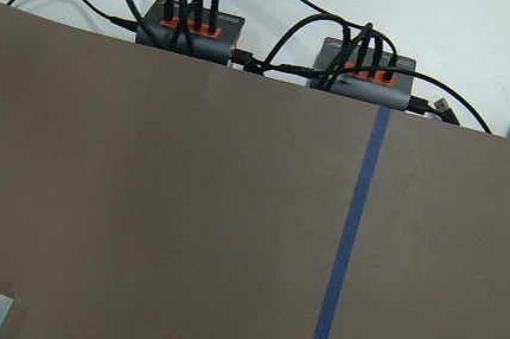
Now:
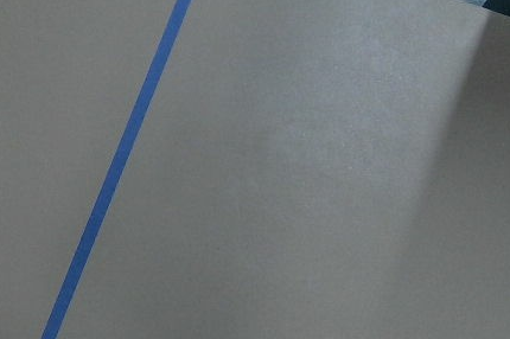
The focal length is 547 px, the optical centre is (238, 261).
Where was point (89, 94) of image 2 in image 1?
[278, 284]
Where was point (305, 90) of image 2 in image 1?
[495, 266]
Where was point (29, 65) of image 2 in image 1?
[214, 258]
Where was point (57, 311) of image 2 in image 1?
out of view
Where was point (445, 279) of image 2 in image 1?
out of view
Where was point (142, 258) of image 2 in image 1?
out of view
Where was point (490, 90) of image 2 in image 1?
out of view
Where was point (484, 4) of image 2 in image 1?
out of view
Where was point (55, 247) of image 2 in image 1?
out of view
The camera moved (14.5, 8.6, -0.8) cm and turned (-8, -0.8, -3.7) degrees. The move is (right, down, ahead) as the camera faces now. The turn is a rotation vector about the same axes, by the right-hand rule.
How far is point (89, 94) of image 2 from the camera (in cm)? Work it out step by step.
Same point in image 1: (278, 284)
Lens distortion: small
Without the rotation = (278, 284) rotated by (8, 0.8, 3.7) degrees = (287, 210)
Disparity in x = 287 - 89 = 198 px
Pixels from centre = 287 - 238 = 49 px
Depth = (focal length * move right - pixels from centre * move ahead) / disparity = (547 * 14.5 - 49 * (-0.8)) / 198 = (7931.5 - (-39.2)) / 198 = 7970.7 / 198 = 40.3 cm
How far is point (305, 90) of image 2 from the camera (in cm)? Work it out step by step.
Same point in image 1: (495, 266)
Lens distortion: small
Without the rotation = (495, 266) rotated by (8, 0.8, 3.7) degrees = (508, 206)
Disparity in x = 508 - 305 = 203 px
Pixels from centre = 508 - 238 = 270 px
Depth = (focal length * move right - pixels from centre * move ahead) / disparity = (547 * 14.5 - 270 * (-0.8)) / 203 = (7931.5 - (-216)) / 203 = 8147.5 / 203 = 40.1 cm
